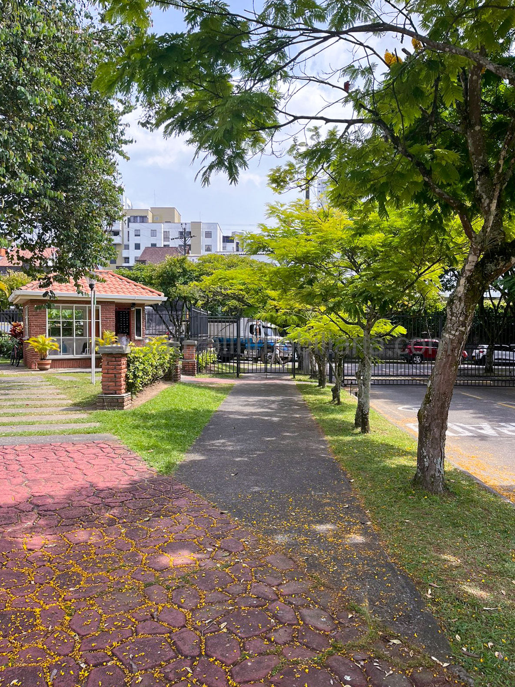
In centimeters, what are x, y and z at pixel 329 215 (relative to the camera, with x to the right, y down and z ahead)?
(143, -254, 912)

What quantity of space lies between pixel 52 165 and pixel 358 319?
277 inches

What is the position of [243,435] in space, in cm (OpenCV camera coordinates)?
(-25, 162, 816)

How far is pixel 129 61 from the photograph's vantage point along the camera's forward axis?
11.9ft

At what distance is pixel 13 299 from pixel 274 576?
21.6 m

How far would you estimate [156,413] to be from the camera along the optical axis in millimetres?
9383

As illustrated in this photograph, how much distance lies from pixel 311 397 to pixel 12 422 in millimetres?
7930

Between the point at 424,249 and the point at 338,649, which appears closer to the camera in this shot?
the point at 338,649

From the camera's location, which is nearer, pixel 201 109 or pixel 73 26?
pixel 201 109

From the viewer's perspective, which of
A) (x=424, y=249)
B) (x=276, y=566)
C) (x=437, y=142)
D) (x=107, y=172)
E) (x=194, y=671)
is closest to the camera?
(x=194, y=671)

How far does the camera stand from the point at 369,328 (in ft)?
27.4

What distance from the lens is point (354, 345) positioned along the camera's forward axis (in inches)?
370

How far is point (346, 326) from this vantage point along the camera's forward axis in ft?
31.9

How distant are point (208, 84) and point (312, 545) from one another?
393 cm

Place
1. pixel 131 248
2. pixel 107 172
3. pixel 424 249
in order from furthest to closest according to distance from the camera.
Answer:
1. pixel 131 248
2. pixel 107 172
3. pixel 424 249

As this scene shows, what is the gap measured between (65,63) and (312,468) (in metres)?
9.86

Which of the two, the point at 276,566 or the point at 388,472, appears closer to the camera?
the point at 276,566

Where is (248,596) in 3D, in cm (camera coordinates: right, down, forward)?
(-6, 168, 305)

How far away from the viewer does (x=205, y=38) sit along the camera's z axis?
11.6 ft

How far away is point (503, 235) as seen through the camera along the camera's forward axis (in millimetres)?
4555

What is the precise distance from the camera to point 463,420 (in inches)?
407

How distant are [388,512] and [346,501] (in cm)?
47

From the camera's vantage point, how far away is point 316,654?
2.51 meters
